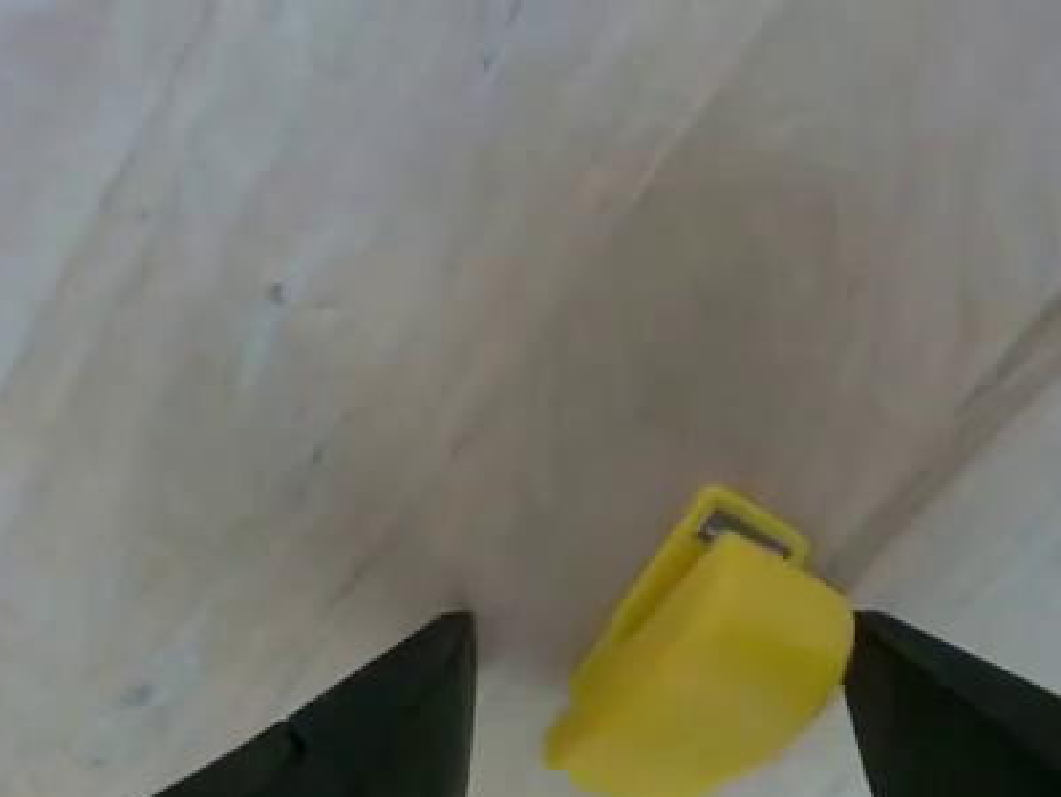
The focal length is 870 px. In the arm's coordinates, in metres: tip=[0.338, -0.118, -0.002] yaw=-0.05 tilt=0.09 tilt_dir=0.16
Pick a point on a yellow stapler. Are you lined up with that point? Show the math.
Yellow stapler: at (698, 656)
Going straight down, the gripper lands at: (655, 641)
Gap right in the picture ≈ 0.003 m
Gap up in the picture ≈ 0.005 m
Picture right, in the arm's axes = (cos(yaw), sin(yaw)) = (cos(-0.05), sin(-0.05)) = (0.999, -0.050)
Picture up, in the arm's axes = (-sin(yaw), cos(yaw)) = (0.050, 0.999)
Move = gap right × picture right + gap up × picture up = 0.003 × (0.999, -0.050) + 0.005 × (0.050, 0.999) = (0.003, 0.005) m
Target = tip + move = (0.338, -0.118) + (0.003, 0.005) = (0.341, -0.113) m
Length of the move = √(0.003² + 0.005²) = 0.006 m
Lined up (within 0.02 m)? 0.006 < 0.02, so yes
